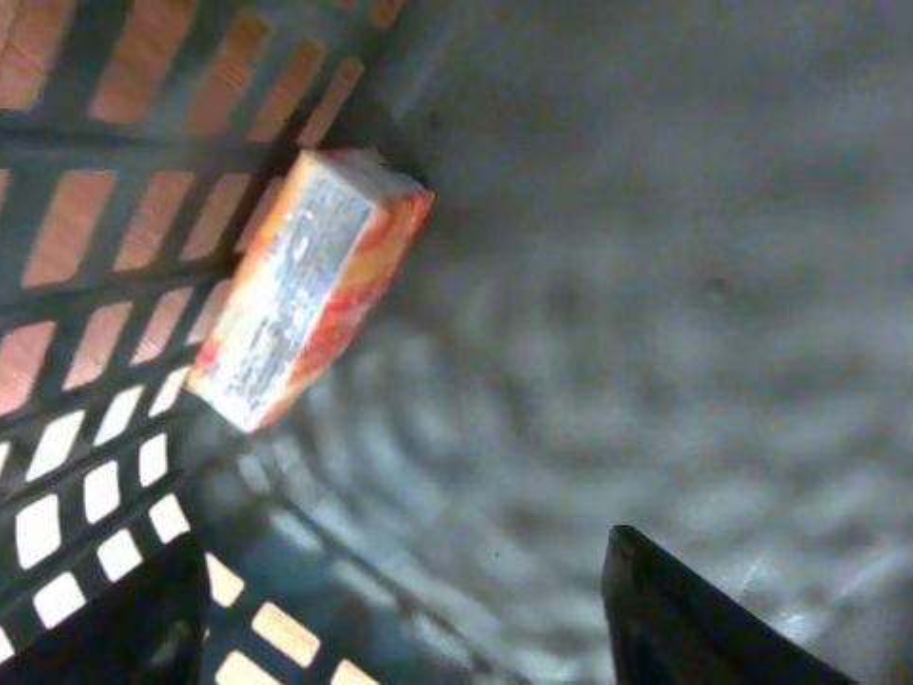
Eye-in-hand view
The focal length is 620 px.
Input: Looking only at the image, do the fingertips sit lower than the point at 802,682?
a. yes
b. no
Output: b
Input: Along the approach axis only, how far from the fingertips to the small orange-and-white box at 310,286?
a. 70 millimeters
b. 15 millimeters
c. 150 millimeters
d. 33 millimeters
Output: a
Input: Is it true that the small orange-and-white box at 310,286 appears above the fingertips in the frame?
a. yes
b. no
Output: a
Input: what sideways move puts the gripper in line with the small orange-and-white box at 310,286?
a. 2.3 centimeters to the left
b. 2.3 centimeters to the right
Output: a
